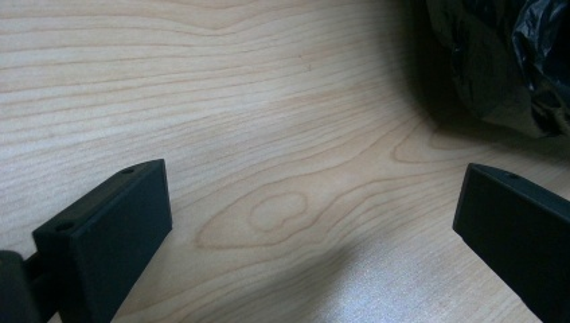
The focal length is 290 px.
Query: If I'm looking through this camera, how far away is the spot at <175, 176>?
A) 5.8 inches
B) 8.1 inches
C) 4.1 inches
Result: C
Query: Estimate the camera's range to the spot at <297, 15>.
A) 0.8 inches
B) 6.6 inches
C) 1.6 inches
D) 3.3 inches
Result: B
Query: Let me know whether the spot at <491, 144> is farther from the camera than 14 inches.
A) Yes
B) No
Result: B
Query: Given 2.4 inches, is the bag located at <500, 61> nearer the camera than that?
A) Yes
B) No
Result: B
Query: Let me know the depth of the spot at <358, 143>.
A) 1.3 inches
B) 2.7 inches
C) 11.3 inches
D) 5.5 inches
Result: D
